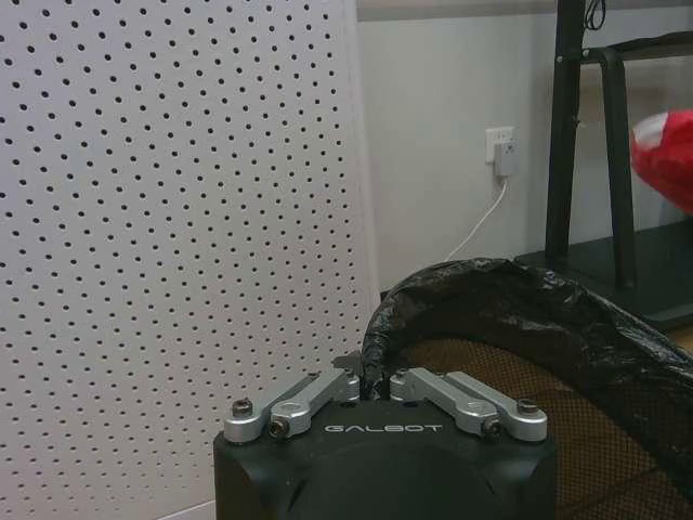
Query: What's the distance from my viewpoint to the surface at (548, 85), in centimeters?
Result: 109.2
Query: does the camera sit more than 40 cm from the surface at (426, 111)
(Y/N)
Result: Y
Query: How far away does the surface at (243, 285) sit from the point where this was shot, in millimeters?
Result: 421
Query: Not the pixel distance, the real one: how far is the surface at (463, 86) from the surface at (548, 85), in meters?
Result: 0.254
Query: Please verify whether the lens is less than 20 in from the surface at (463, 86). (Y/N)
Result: N
